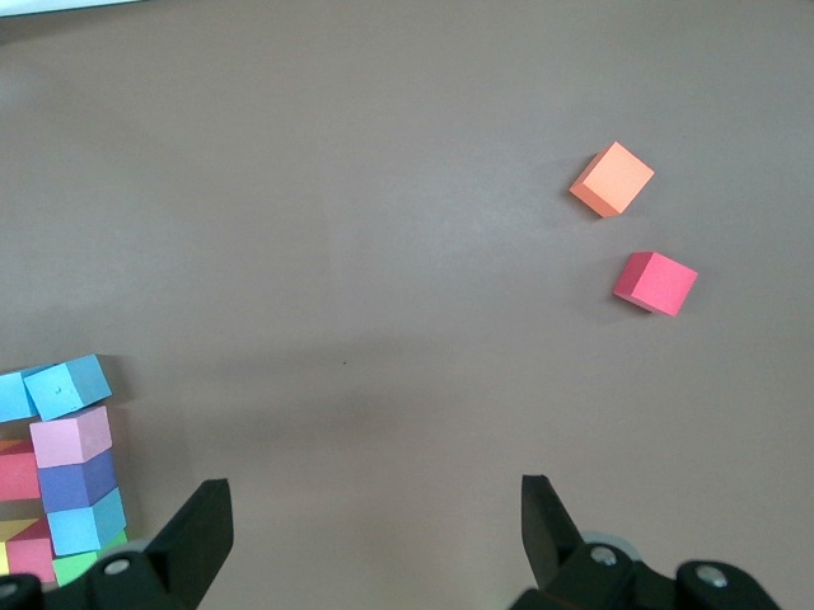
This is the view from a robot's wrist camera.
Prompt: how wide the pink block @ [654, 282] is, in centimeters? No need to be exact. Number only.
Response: 8

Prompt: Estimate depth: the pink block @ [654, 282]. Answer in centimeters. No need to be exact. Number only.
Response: 60

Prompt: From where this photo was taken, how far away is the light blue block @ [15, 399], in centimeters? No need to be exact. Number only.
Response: 60

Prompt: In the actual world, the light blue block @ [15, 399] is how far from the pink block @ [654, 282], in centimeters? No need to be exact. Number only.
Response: 80

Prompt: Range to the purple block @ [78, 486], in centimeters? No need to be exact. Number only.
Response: 63

